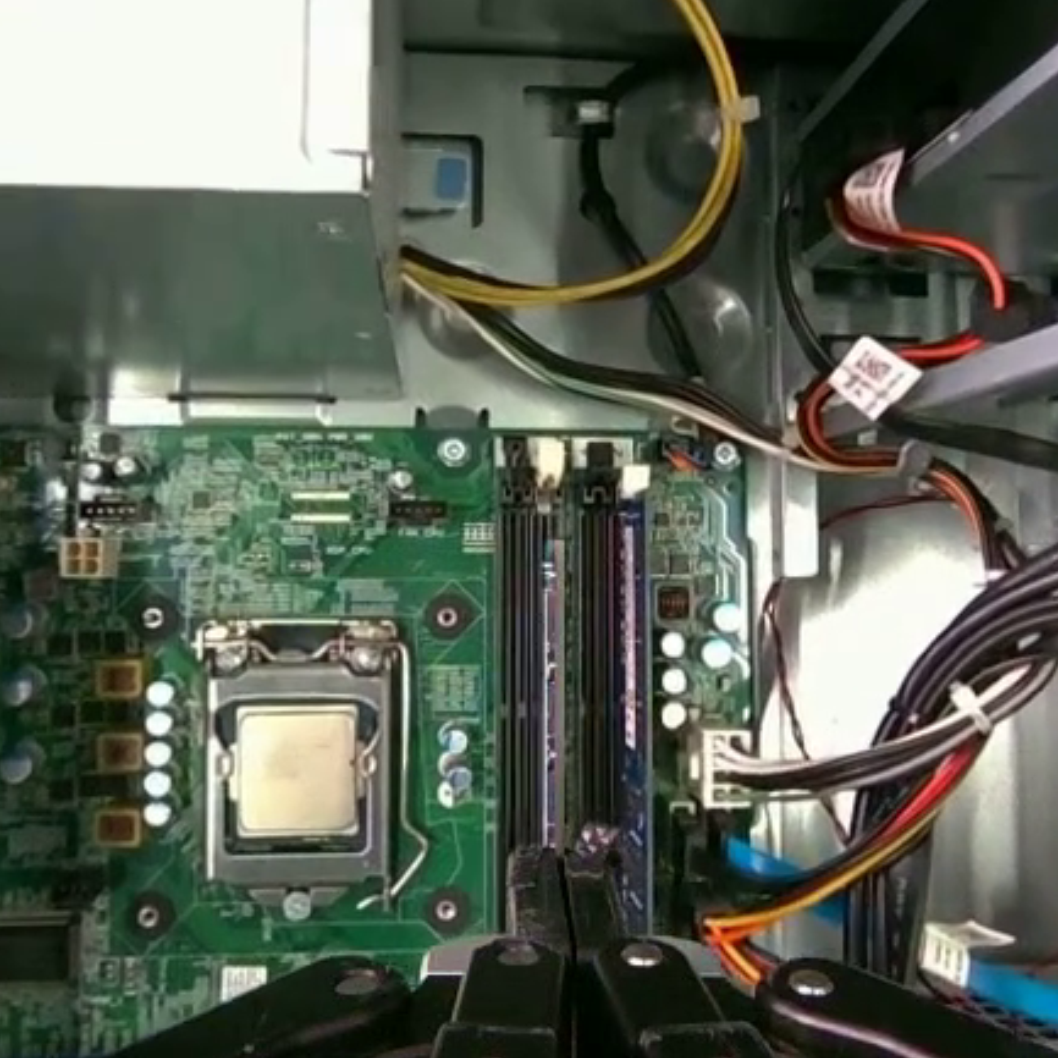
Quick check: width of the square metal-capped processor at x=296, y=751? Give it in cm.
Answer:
About 3.1 centimeters across.
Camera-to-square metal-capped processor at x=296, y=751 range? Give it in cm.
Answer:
Depth: 24.1 centimeters.
